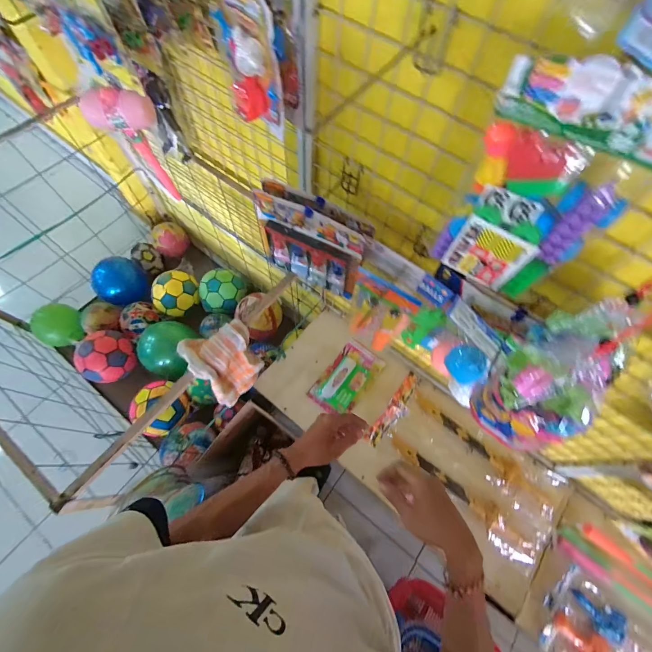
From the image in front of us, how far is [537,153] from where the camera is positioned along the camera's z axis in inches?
13.15

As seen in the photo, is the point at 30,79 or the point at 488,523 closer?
the point at 488,523

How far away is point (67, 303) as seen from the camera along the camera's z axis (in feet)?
4.827

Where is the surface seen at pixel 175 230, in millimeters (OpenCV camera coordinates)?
(-731, -464, 1539)

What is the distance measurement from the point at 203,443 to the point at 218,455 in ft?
0.345

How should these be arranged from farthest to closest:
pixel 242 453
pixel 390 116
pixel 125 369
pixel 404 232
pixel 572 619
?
pixel 125 369, pixel 242 453, pixel 572 619, pixel 404 232, pixel 390 116

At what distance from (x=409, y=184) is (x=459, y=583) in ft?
1.905

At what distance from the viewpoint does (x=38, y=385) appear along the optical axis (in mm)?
1066

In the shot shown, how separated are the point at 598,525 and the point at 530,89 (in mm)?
1142

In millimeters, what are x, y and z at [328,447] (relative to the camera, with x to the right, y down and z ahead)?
(3, 195, 508)

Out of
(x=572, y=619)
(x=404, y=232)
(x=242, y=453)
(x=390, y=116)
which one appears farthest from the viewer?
(x=242, y=453)

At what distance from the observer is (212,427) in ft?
3.936

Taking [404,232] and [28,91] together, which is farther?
[28,91]

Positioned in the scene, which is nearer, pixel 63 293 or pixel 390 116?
pixel 390 116

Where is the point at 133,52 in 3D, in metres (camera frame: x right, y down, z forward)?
(-0.326, -0.463, 0.537)

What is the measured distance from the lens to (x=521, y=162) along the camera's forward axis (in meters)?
0.349

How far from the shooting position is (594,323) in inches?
16.38

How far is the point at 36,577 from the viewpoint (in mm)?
186

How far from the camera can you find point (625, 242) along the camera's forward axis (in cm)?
42.1

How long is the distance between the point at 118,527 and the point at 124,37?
0.698 metres

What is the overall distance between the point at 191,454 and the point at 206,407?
237 millimetres

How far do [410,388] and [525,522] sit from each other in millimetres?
467

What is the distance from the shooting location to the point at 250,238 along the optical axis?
47.70 inches
